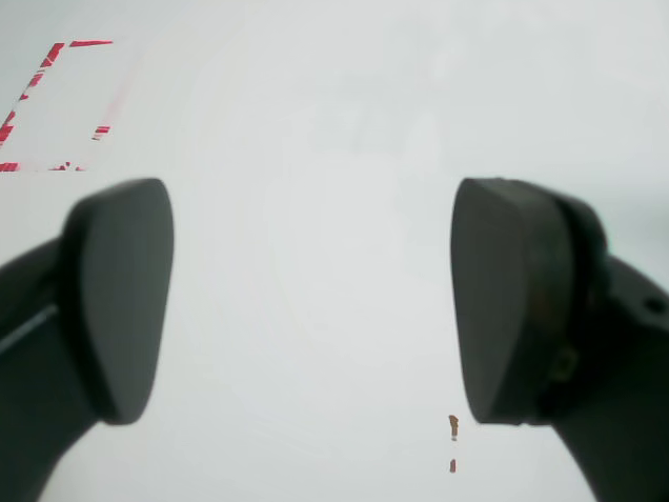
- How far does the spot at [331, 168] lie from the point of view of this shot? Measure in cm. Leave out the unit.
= 33.7
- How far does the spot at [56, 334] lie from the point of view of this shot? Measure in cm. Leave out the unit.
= 8.0
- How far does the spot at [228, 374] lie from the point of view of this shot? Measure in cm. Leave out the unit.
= 26.0
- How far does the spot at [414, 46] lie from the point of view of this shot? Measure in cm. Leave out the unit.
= 40.7
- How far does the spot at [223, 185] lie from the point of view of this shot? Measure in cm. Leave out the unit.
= 34.0
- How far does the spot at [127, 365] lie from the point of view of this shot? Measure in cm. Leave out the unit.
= 9.4
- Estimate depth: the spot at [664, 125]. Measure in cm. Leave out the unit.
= 32.5
